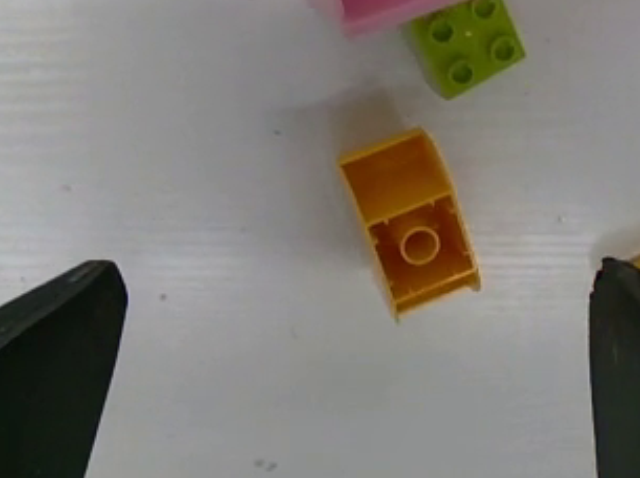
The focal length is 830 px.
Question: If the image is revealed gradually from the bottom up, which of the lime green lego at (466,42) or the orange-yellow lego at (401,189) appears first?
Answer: the orange-yellow lego

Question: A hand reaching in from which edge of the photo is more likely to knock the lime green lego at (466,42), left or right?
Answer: right

